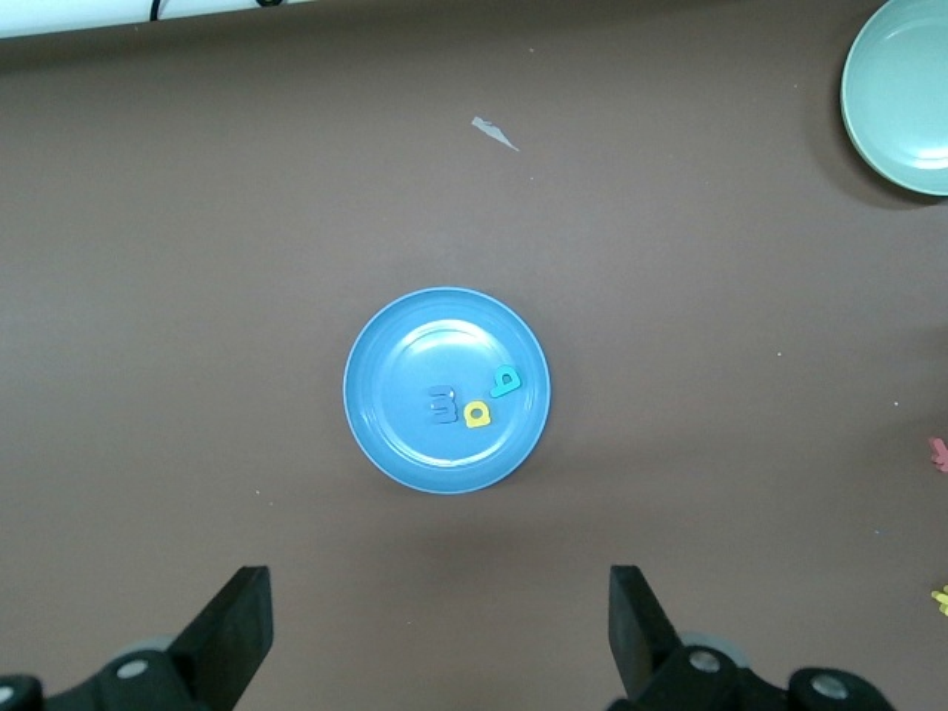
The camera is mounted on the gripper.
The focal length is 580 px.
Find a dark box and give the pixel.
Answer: Not in view
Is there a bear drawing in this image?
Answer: No
